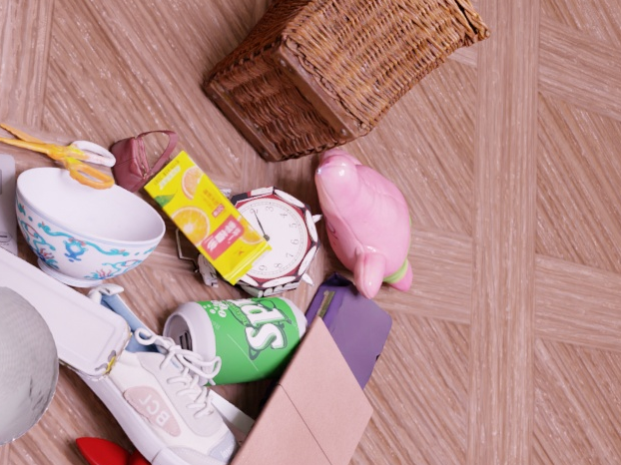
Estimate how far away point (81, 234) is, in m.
0.84
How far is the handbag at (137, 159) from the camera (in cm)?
90.8
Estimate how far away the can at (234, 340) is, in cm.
95.8
